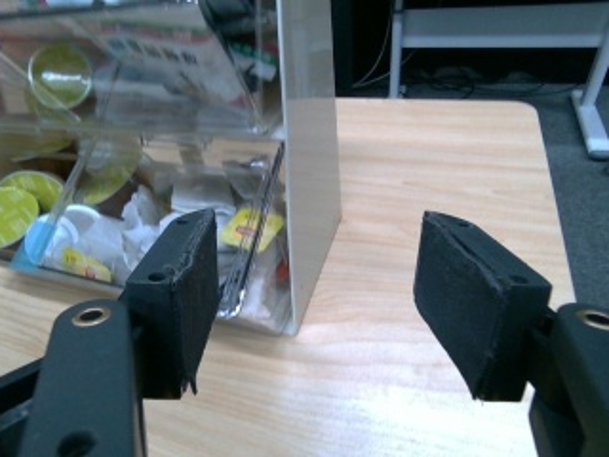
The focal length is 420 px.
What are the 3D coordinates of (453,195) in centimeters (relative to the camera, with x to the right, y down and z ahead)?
(12.8, -2.9, 36.2)

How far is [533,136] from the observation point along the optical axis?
16.44 inches

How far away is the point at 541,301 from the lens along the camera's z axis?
0.073 metres

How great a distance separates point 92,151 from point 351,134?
0.880ft

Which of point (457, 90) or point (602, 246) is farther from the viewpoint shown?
point (457, 90)

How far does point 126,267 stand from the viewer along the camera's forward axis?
0.756 feet

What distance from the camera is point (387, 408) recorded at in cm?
23.0

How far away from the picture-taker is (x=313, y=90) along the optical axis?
0.239m

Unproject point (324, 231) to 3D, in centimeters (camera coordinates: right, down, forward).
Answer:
(1.4, 0.2, 30.6)

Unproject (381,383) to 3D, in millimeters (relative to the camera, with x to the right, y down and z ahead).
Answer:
(44, 90, 241)

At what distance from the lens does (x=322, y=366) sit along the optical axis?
0.252 metres

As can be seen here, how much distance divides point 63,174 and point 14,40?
14.8 cm

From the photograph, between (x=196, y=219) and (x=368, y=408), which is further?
(x=368, y=408)

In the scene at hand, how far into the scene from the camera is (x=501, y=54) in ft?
6.481

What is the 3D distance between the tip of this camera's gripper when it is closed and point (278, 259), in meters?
0.138

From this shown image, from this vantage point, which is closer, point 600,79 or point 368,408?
point 368,408

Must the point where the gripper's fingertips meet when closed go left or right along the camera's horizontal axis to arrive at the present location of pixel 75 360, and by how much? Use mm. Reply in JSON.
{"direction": "left", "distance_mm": 36}

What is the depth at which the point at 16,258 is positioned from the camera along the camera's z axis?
0.747 ft

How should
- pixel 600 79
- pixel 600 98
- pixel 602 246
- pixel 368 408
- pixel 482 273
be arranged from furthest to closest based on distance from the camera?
pixel 600 98 > pixel 600 79 > pixel 602 246 > pixel 368 408 > pixel 482 273

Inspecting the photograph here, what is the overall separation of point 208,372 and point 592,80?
1.842 meters

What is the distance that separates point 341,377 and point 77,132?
0.223m

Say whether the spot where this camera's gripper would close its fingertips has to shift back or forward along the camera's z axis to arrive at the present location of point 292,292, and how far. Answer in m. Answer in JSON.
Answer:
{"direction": "forward", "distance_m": 0.142}

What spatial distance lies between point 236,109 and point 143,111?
5.8 cm

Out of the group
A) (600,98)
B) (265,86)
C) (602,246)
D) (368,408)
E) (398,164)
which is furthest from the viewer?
(600,98)

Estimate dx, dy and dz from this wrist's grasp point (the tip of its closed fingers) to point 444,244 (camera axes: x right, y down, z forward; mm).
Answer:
(27, -3, -21)

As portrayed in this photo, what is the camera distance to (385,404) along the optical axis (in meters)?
0.231

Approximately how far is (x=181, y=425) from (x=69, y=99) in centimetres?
19.5
